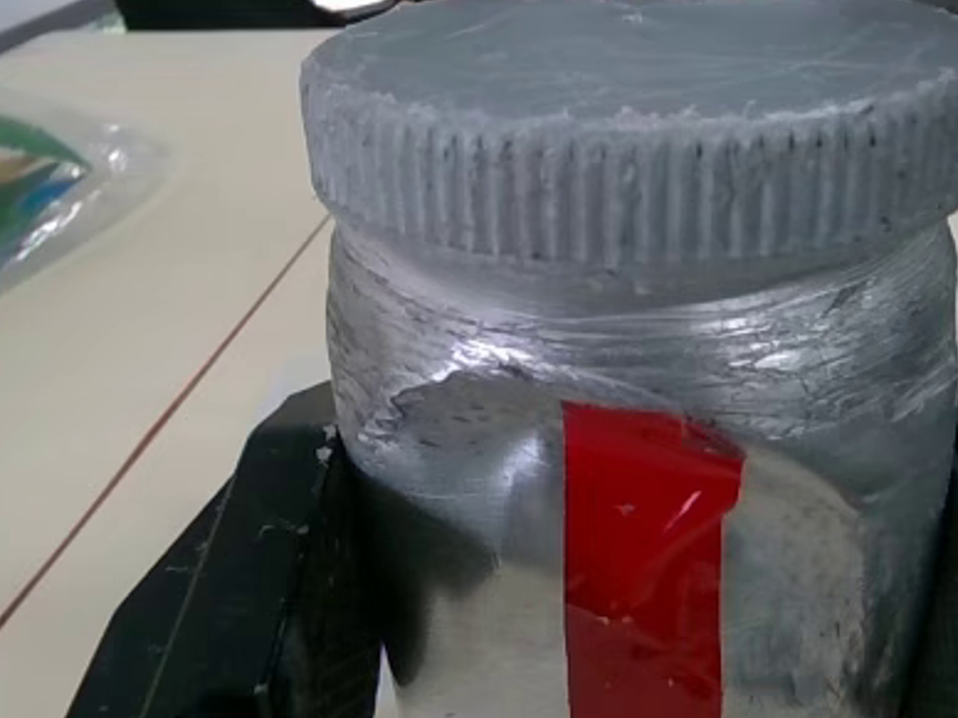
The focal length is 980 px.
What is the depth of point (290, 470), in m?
0.074
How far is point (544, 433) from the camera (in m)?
0.063
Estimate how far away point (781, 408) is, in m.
0.060
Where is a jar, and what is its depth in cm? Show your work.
Pixel: (638, 544)
Edge pixels: (346, 445), (949, 445)
Apparent size = 949 - 346 = 603 px
Real size ≈ 4.3 cm
Depth = focal length · real size / apparent size = 980 · 4.3 / 603 = 7.0 cm
